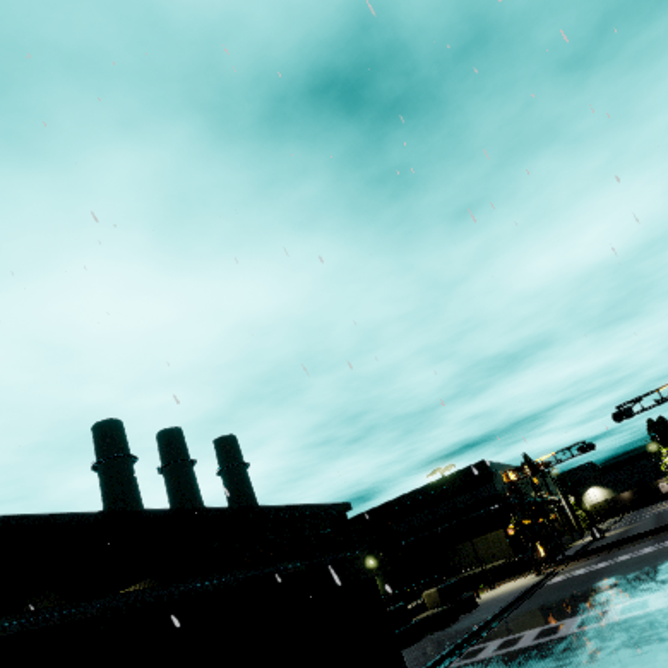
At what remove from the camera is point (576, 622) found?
17241 millimetres

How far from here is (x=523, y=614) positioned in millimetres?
23678

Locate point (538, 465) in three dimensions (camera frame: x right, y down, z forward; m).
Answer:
(18.84, 12.30, 49.31)

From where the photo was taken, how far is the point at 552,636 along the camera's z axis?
1639 centimetres

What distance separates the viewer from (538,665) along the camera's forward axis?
13314 millimetres

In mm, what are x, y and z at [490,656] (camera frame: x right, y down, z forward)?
(5067, 10414, 16595)

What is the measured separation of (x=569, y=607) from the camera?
20942mm

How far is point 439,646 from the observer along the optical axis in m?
20.8

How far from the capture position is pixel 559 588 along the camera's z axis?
2863 cm

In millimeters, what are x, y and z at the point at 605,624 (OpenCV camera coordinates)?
(8040, 8629, 15412)

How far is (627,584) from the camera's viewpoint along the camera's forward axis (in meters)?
21.3

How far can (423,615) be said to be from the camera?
90.3 ft
